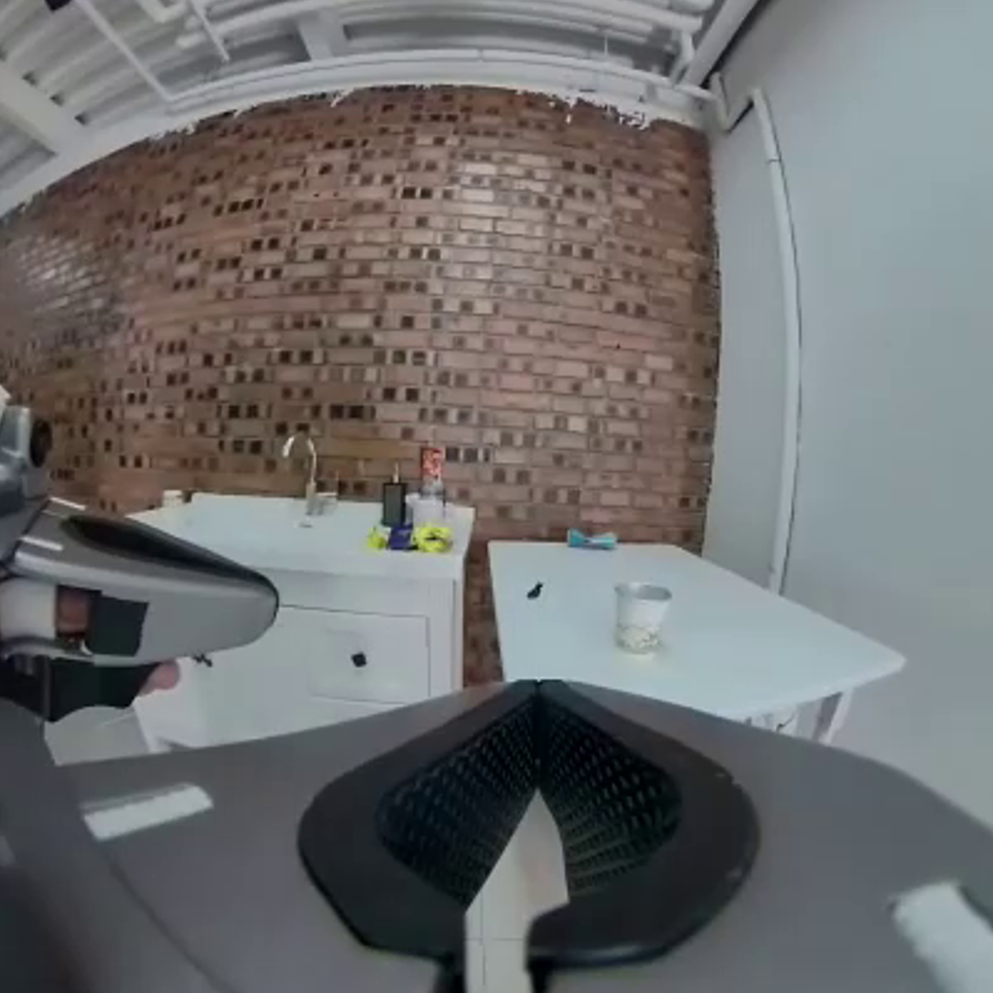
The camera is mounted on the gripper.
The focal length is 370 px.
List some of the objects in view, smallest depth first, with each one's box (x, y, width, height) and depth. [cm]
1. white cup: [615, 582, 57, 73]; 45.1 cm
2. white sink cabinet: [134, 495, 339, 257]; 73.1 cm
3. yellow sponge: [413, 525, 40, 27]; 80.2 cm
4. small black object: [381, 480, 27, 48]; 105.6 cm

